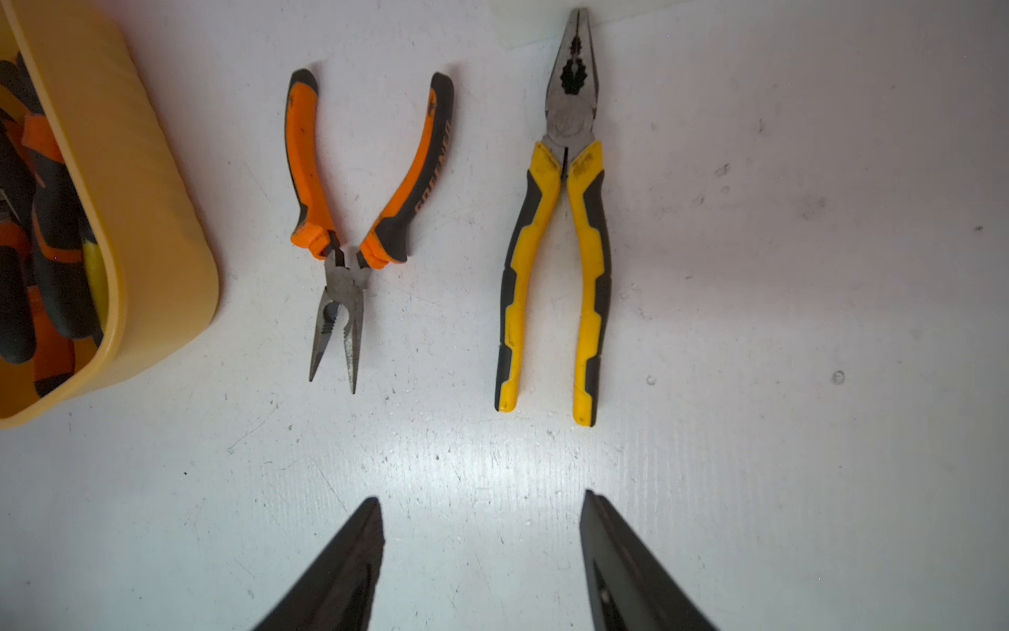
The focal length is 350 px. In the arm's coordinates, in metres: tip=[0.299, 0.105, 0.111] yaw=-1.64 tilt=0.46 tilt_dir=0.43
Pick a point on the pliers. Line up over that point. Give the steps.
Pliers: at (569, 152)
Spot straight below the gripper: (537, 400)
Offset right in the picture ≈ 0.016 m
Offset up in the picture ≈ 0.117 m
Picture right, in the arm's axes = (cos(yaw), sin(yaw)) = (cos(-1.64), sin(-1.64)) = (-0.069, -0.998)
Picture up, in the arm's axes = (-sin(yaw), cos(yaw)) = (0.998, -0.069)
Move = offset right × picture right + offset up × picture up = 0.016 × (-0.069, -0.998) + 0.117 × (0.998, -0.069) = (0.116, -0.024) m
Target = tip + move = (0.299, 0.105) + (0.116, -0.024) = (0.415, 0.081) m
Length of the move = √(0.116² + (-0.024)²) = 0.118 m
Already lined up (within 0.02 m)? 0.118 ≥ 0.02, so no
